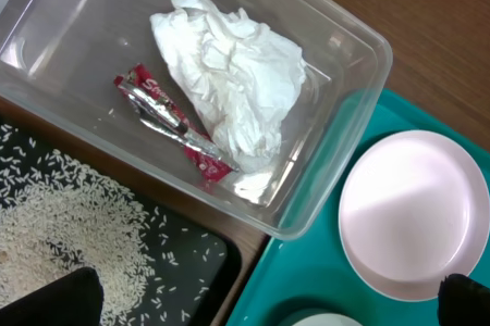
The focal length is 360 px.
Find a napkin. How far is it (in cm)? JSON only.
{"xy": [233, 75], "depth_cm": 31.8}
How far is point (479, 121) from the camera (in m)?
0.427
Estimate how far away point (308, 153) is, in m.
0.375
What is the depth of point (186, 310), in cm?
35.1
